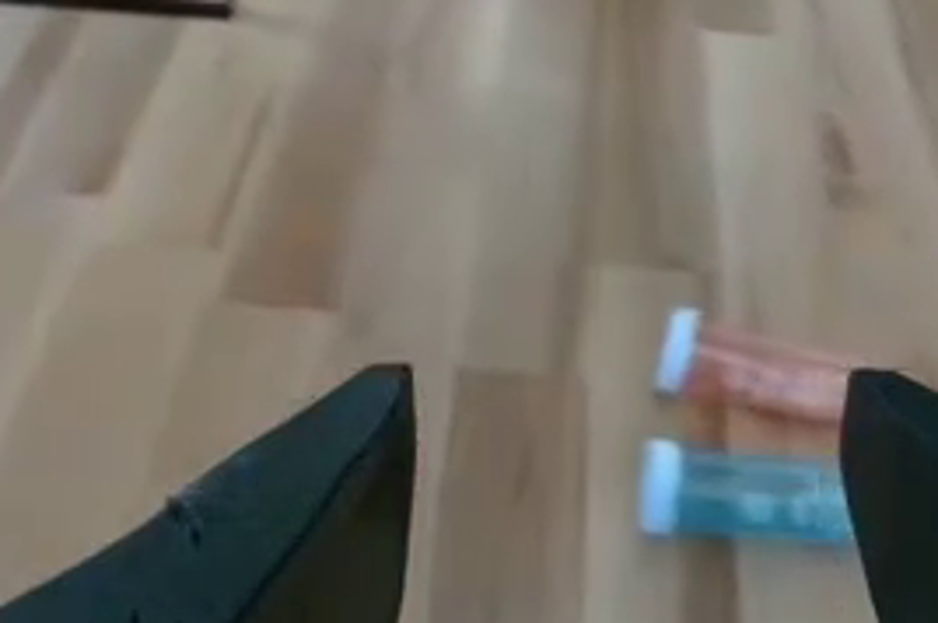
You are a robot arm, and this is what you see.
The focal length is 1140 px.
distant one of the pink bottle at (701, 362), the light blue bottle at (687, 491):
the pink bottle
